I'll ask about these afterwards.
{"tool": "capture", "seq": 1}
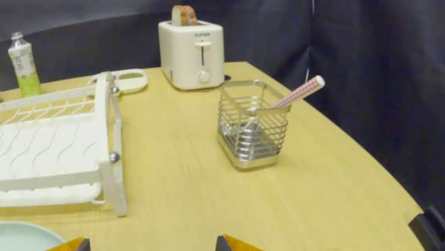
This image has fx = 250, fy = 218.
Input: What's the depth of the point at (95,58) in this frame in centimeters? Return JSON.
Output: {"value_cm": 74.3}
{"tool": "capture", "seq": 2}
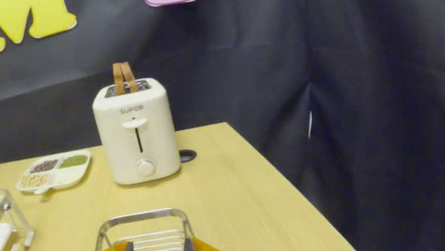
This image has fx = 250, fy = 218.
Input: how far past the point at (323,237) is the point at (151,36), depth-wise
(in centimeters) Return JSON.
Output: {"value_cm": 40.1}
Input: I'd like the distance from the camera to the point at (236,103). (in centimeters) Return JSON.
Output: {"value_cm": 76.8}
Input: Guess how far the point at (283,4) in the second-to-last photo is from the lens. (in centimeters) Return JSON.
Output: {"value_cm": 86.6}
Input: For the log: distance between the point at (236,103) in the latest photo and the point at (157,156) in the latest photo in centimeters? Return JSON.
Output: {"value_cm": 43.9}
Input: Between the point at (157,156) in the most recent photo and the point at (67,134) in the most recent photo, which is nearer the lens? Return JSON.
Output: {"value": "point at (157,156) in the most recent photo"}
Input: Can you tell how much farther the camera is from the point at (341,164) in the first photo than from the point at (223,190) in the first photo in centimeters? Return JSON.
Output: {"value_cm": 5.6}
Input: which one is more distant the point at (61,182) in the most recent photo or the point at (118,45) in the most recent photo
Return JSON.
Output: {"value": "point at (118,45) in the most recent photo"}
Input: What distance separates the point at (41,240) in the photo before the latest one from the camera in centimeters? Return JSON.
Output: {"value_cm": 17.5}
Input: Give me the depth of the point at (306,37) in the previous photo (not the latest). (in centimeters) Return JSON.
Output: {"value_cm": 95.7}
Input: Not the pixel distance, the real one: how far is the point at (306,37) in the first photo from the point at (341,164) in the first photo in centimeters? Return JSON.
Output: {"value_cm": 79.1}
